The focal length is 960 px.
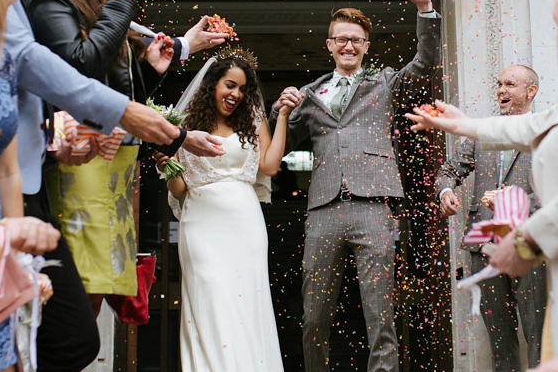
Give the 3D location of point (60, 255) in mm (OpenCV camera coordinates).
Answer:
(-822, 258, 3743)

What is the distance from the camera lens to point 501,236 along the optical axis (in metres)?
2.83

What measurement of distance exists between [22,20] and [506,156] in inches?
148

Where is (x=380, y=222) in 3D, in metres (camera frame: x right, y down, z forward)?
(0.61, 0.22, 5.79)

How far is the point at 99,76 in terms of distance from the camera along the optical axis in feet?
13.5

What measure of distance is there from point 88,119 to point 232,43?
25.1ft

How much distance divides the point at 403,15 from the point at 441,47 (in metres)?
3.65

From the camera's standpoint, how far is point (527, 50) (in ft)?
20.6

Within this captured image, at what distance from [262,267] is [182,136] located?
1946 millimetres

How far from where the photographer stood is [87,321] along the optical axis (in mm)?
3794

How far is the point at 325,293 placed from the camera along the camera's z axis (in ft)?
19.0

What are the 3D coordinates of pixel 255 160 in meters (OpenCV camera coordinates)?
(-0.14, -0.16, 6.05)

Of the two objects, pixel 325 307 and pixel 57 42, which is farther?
pixel 325 307

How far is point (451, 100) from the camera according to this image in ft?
21.9

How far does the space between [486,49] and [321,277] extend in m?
1.94

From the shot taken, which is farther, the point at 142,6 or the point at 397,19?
the point at 397,19

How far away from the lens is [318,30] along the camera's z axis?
1183cm

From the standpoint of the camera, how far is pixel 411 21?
10389 mm

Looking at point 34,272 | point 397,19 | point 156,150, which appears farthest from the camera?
point 397,19

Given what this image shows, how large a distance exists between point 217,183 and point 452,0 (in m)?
2.30

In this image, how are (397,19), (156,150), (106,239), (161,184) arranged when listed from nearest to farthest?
(106,239), (156,150), (161,184), (397,19)

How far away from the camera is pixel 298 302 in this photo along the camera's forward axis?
1037cm

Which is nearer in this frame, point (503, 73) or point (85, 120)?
point (85, 120)
